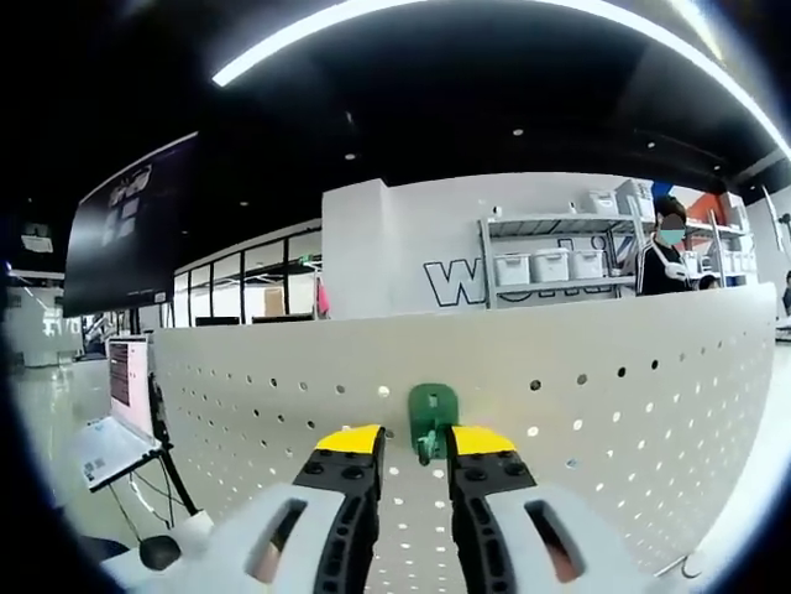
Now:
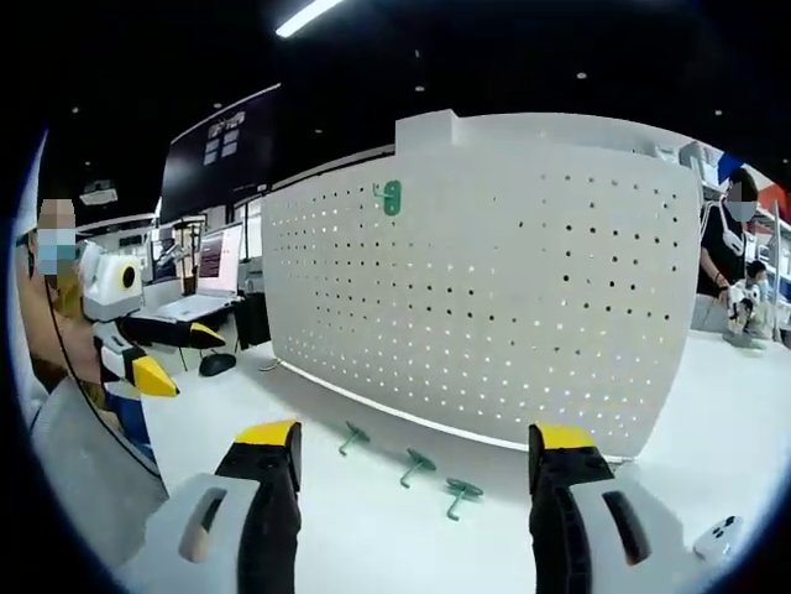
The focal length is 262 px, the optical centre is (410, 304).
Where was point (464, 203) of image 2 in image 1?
[603, 425]
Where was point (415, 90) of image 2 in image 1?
[345, 159]
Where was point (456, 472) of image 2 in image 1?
out of view
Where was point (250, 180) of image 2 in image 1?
[147, 281]
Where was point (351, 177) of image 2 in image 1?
[309, 351]
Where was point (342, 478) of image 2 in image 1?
out of view
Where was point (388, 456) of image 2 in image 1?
out of view
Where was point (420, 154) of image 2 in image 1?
[514, 313]
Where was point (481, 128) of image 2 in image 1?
[412, 197]
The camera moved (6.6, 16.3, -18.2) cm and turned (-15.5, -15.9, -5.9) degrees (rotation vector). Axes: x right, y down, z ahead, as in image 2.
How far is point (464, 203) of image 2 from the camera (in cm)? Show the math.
Match in image 1: (603, 425)
Lens distortion: too large to triangulate
Depth ≈ 26.9 cm
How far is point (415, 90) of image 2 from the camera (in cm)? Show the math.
Match in image 1: (345, 159)
Lens distortion: too large to triangulate
Depth ≈ 214.3 cm
